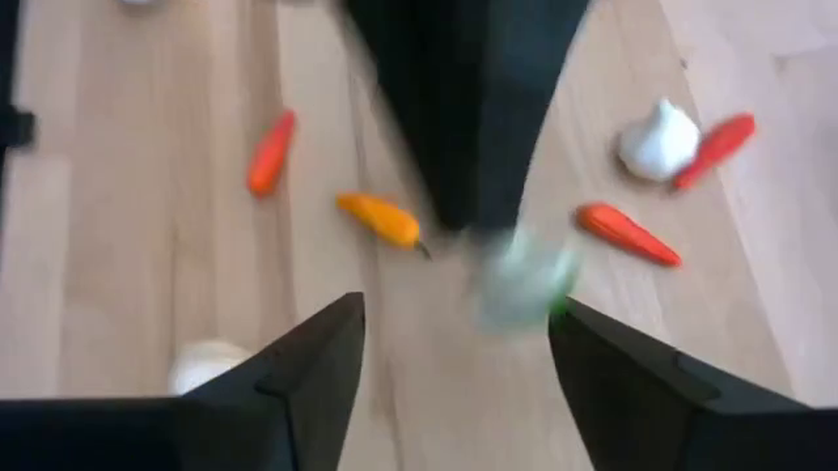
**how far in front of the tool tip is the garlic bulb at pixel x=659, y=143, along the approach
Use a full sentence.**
The approach-axis offset between the TCP and the garlic bulb at pixel x=659, y=143 is 4.5 in.

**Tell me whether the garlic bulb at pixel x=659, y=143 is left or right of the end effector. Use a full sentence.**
The lateral correction needed for the garlic bulb at pixel x=659, y=143 is to the right.

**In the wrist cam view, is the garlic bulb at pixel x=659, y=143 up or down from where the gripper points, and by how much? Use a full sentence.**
Viewed through the wrist-mounted camera, the garlic bulb at pixel x=659, y=143 is displaced vertically from the gripper's boresight by 1.0 in up.

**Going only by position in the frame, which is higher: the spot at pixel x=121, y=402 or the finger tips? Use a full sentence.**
In the frame, the finger tips appear higher than the spot at pixel x=121, y=402.

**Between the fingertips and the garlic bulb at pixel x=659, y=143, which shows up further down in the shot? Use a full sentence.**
The fingertips are further down in the shot.

